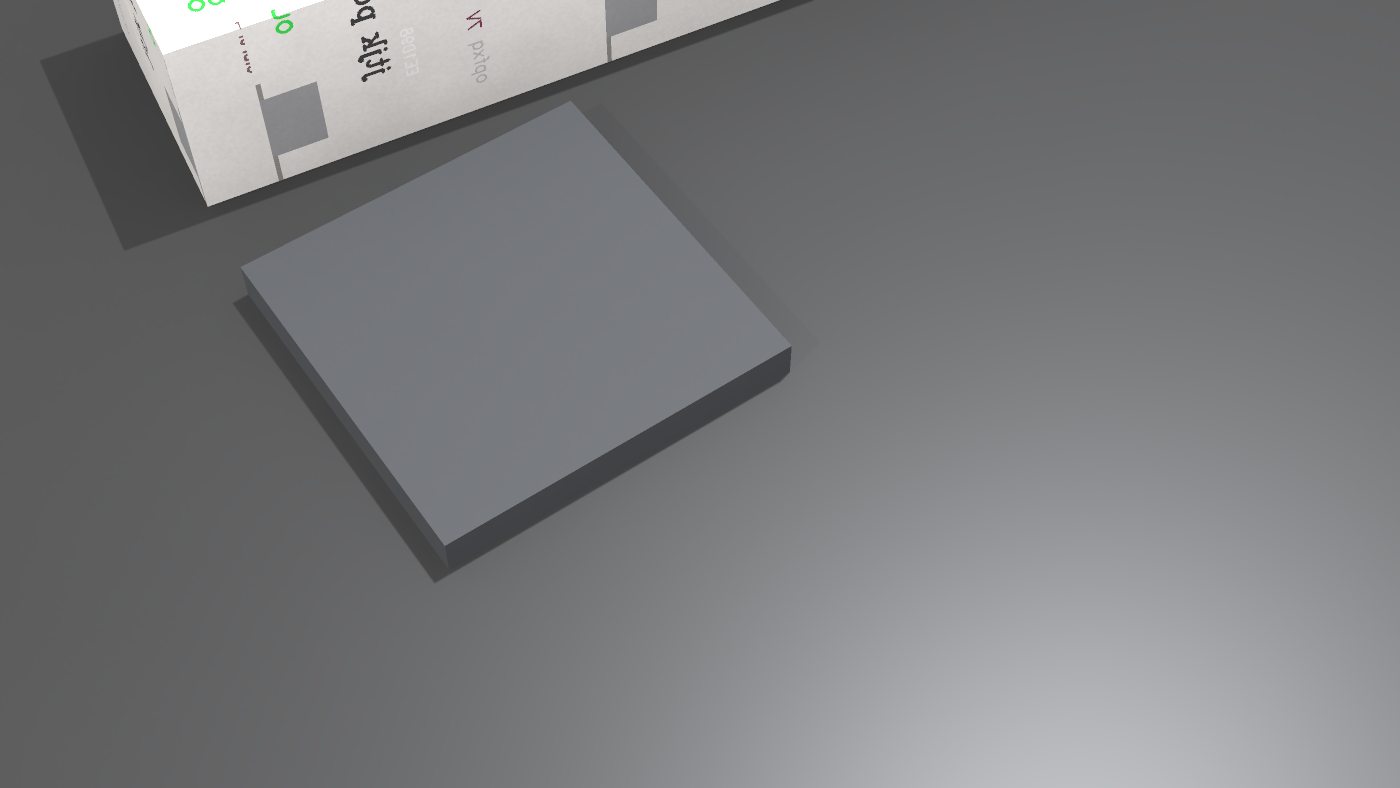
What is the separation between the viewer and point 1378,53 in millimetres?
377

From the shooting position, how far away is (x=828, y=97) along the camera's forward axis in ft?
1.213

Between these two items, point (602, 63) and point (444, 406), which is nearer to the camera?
point (444, 406)

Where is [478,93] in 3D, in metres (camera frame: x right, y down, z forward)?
(-0.039, -0.053, 0.363)

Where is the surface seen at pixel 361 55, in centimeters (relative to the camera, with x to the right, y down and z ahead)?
(-5.7, -5.7, 34.3)

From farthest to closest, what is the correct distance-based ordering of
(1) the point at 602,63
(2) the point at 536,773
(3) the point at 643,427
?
(1) the point at 602,63 > (3) the point at 643,427 > (2) the point at 536,773

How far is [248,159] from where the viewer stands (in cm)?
34.9

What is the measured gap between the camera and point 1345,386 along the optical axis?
0.334 metres

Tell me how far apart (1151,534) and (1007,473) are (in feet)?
0.079

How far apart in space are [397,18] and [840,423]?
0.328 feet

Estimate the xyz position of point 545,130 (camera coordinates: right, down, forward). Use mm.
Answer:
(-27, -46, 355)

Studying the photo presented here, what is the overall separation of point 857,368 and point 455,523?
0.072m

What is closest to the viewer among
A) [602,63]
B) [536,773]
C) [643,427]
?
[536,773]

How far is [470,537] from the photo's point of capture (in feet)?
1.017

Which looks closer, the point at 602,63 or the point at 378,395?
the point at 378,395

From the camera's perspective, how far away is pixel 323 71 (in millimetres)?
342

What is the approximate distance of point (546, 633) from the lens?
307 mm

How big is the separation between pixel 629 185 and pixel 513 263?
0.083 ft

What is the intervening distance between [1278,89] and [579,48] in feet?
0.417

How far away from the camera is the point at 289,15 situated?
0.329m

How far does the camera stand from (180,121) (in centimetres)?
33.9

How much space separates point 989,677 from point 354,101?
145mm
